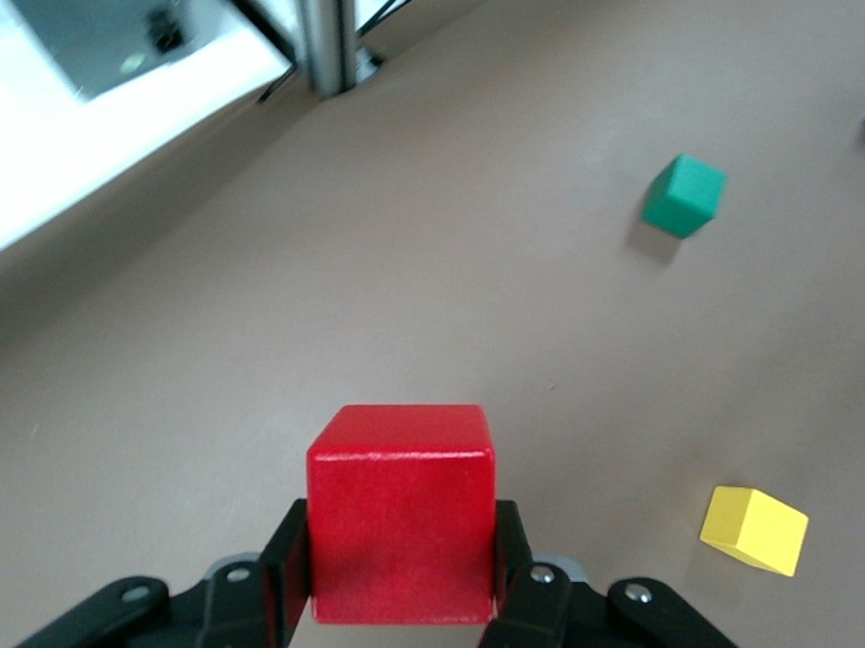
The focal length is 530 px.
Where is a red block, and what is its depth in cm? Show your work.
Location: (402, 513)
Edge pixels: (307, 515), (495, 515)
Span in the image = 495 - 307 = 188 px
True span ≈ 5.0 cm
Distance = focal length × true span / span in the image = 530 × 5.0 / 188 = 14.1 cm
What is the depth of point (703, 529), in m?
0.441
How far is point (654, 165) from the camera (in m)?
0.520
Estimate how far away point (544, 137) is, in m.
0.508
